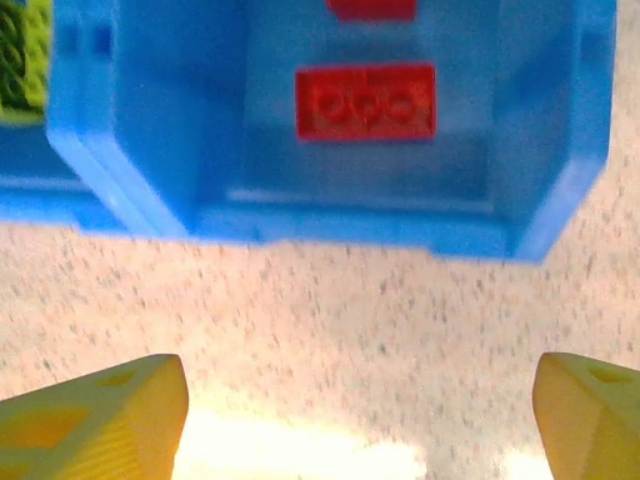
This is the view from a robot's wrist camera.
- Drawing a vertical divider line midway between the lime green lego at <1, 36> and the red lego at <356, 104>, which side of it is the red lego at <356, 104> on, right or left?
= right
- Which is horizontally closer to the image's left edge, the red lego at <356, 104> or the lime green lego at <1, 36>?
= the lime green lego
